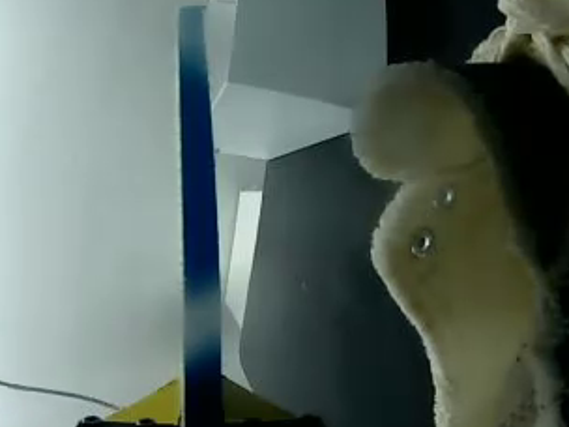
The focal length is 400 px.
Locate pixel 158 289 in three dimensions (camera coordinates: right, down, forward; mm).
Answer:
(-494, 298, 1477)

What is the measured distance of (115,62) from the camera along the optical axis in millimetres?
1363

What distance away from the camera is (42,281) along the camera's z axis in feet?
4.351

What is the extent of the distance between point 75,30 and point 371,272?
1537mm

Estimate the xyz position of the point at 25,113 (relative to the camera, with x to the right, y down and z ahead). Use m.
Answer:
(-0.995, -0.421, 1.275)

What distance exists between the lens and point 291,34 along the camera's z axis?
30.3cm

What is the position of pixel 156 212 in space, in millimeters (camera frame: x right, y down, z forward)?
(-488, -7, 1454)

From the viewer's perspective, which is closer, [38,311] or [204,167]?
[204,167]

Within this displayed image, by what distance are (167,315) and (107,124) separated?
799mm

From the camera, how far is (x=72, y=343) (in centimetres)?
136.9

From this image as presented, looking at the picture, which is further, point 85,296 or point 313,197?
point 85,296

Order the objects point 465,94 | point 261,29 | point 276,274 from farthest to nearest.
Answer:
point 276,274 → point 261,29 → point 465,94

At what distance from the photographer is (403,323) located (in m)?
0.271

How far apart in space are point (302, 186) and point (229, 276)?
3.603 feet

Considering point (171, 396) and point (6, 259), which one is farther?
point (6, 259)

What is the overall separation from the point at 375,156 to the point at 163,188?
1.436m

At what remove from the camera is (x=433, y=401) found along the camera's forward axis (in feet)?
0.718

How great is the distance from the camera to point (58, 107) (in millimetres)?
1315

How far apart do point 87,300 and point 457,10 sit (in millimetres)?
1537

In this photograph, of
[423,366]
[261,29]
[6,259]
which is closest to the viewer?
[423,366]

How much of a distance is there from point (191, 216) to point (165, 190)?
56.73 inches

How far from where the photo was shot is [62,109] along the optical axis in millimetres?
1320

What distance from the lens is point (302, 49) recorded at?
0.307 m
